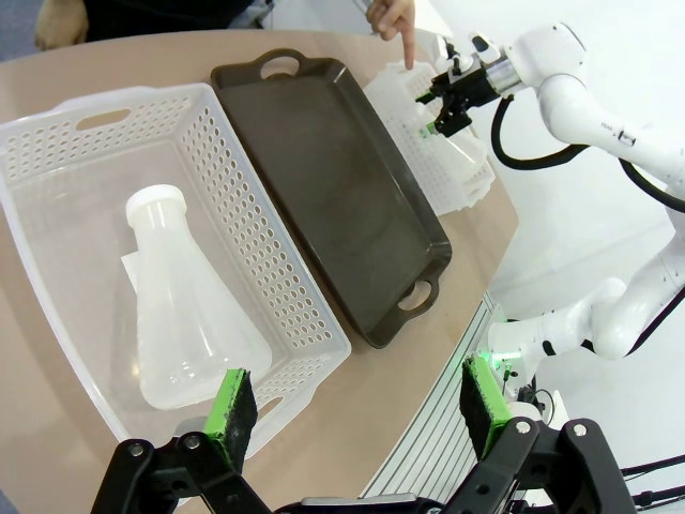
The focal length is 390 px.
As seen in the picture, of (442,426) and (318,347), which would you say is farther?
(442,426)

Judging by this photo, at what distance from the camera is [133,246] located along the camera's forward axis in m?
0.308

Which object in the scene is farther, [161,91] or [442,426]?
[442,426]

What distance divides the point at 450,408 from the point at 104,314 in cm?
71.9

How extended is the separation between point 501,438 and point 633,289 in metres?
0.770

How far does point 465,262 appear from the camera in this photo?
71.5cm

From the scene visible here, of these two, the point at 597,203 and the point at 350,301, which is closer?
the point at 350,301

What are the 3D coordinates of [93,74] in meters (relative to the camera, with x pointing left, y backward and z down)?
(0.260, -0.313, -0.197)

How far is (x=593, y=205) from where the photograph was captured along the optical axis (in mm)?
1337

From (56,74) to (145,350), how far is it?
0.297 m

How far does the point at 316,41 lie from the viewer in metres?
0.608

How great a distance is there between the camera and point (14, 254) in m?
0.230

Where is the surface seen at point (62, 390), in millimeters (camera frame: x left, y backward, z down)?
(215, -231, 98)

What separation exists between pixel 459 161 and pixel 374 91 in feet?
0.663

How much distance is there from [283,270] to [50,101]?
11.41 inches

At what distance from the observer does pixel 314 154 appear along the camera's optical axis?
507 mm

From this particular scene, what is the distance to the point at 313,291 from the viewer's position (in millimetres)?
342

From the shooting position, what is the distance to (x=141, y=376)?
0.234 m

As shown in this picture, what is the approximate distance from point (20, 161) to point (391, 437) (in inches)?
19.37

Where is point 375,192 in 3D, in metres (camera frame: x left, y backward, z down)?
(-0.049, -0.577, -0.106)

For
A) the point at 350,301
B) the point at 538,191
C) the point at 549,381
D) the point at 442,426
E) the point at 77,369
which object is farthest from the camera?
the point at 549,381

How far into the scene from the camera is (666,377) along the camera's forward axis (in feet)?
4.321

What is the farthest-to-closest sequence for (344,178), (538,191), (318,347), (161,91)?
(538,191), (344,178), (318,347), (161,91)
